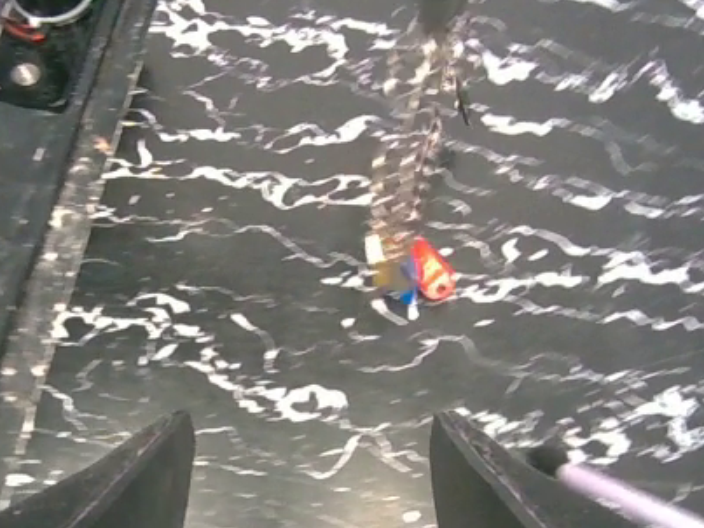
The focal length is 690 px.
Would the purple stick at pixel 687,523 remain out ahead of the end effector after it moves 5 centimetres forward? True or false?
true
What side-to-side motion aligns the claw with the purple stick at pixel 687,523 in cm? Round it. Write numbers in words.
right nineteen centimetres
